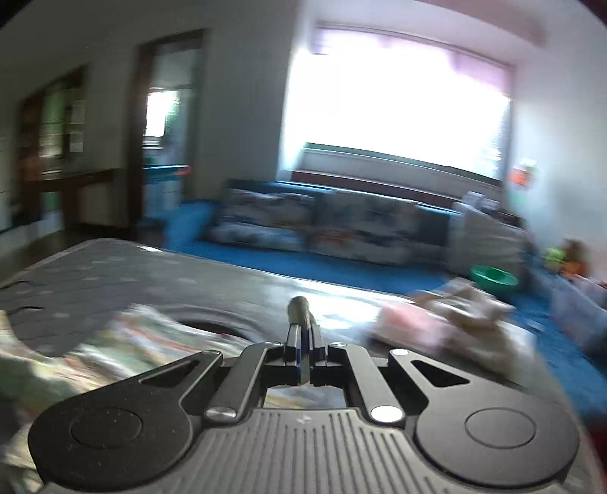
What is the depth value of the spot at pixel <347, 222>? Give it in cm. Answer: 180.8 centimeters
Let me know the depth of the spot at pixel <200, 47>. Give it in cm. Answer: 198.0 centimeters
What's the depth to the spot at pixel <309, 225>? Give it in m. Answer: 1.892 meters
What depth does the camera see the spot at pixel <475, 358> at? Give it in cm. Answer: 37.5 centimeters
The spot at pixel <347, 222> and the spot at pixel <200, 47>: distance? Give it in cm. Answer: 221.8 centimeters
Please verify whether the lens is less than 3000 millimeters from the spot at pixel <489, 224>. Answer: yes
